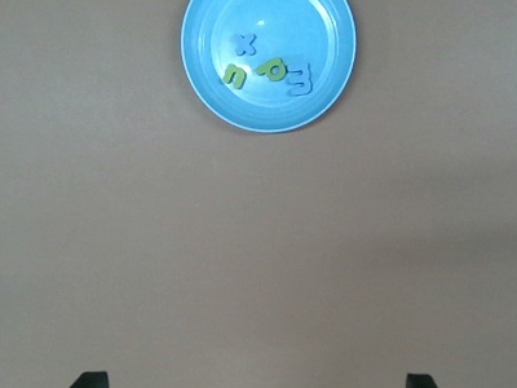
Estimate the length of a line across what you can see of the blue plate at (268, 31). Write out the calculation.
Real size ≈ 19.8 cm
Edge pixels: (181, 41), (354, 41)
Size in the image = 354 - 181 = 173 px
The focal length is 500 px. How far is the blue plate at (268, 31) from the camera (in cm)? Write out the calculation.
Distance from the camera = focal length × real size / size in the image = 500 × 19.8 / 173 = 57.2 cm
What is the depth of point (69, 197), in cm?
62.2
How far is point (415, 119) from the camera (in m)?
0.604
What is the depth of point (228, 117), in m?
0.585
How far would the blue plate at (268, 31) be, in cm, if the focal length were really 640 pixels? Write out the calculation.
Distance from the camera = focal length × real size / size in the image = 640 × 19.8 / 173 = 73.2 cm
